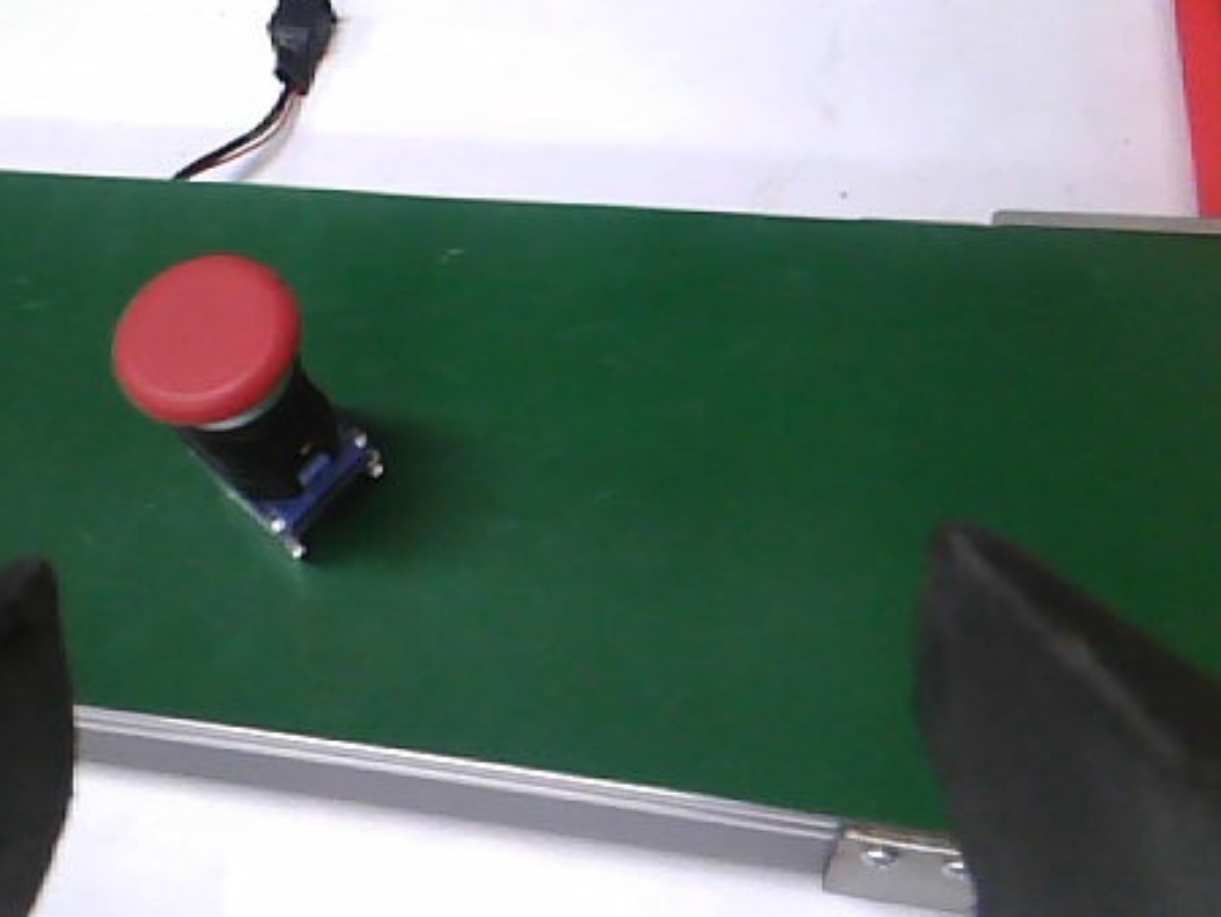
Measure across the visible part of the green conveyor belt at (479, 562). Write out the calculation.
Physical size ≈ 14.1 cm
Endpoints: (469, 755), (498, 205)
Apparent size = √((498 - 469)² + (755 - 205)²) = 551 px
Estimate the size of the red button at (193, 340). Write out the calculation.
Physical size ≈ 3.5 cm
Endpoints: (115, 340), (297, 340)
Apparent size = 297 - 115 = 182 px
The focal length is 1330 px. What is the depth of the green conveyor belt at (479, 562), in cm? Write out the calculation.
Distance from the camera = focal length × physical size / apparent size = 1330 × 14.1 / 551 = 34.0 cm
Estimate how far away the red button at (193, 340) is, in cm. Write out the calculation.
Distance from the camera = focal length × physical size / apparent size = 1330 × 3.5 / 182 = 25.6 cm
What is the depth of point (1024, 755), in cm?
9.5
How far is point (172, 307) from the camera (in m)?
0.255
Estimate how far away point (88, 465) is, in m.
0.338
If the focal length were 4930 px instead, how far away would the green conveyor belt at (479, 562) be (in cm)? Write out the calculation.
Distance from the camera = focal length × physical size / apparent size = 4930 × 14.1 / 551 = 126.2 cm
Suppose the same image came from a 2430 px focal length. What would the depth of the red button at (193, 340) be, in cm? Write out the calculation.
Distance from the camera = focal length × physical size / apparent size = 2430 × 3.5 / 182 = 46.7 cm
